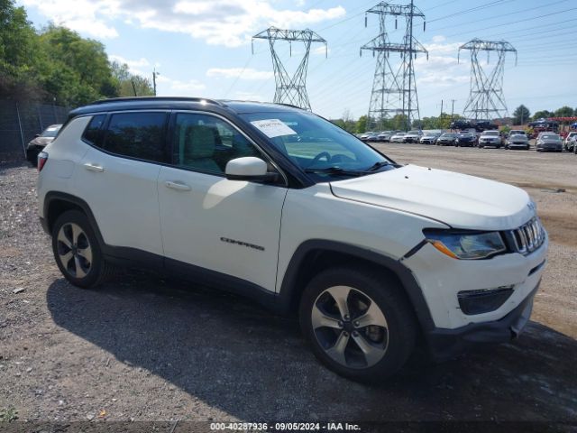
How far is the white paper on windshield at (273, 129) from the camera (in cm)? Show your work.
Endpoints: (251, 122), (296, 134)
Real span ≈ 36.0 cm
Span in pixels = √((296 - 251)² + (134 - 122)²) = 47 px
Focal length ≈ 490 px
Distance = focal length · real span / span in pixels = 490 · 36.0 / 47 = 375.3 cm
